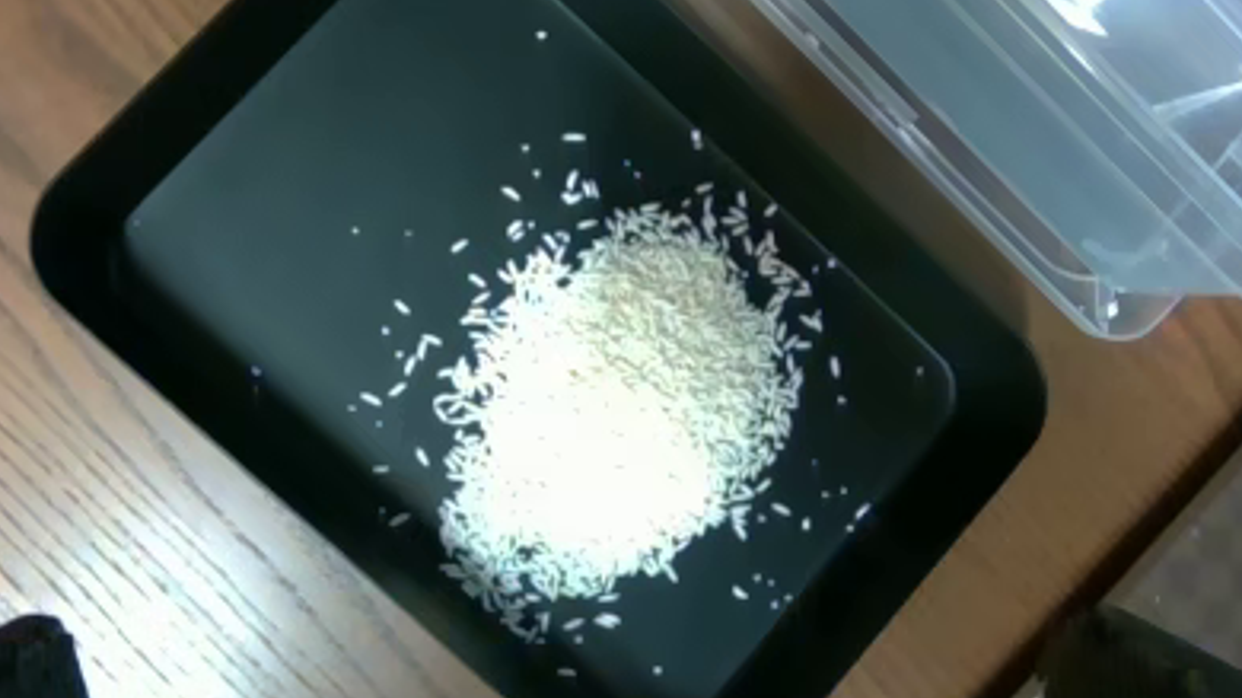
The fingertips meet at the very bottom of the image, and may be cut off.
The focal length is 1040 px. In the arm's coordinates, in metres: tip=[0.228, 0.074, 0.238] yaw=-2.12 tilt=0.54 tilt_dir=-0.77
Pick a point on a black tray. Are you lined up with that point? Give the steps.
Black tray: pixel (441, 39)
Spot straight below the gripper: (456, 453)
Offset right in the image ≈ -0.007 m
Offset up in the image ≈ 0.138 m
Image right, in the arm's axes = (cos(yaw), sin(yaw)) = (cos(-2.12), sin(-2.12)) = (-0.522, -0.853)
Image up, in the arm's axes = (-sin(yaw), cos(yaw)) = (0.853, -0.522)
Move = offset right * image right + offset up * image up = -0.007 * (-0.522, -0.853) + 0.138 * (0.853, -0.522) = (0.121, -0.066) m
Target = tip + move = (0.228, 0.074) + (0.121, -0.066) = (0.349, 0.008) m
Distance to move = sqrt(0.121^2 + (-0.066)^2) = 0.138 m
Lined up (within 0.02 m)? 0.138 >= 0.02, so no
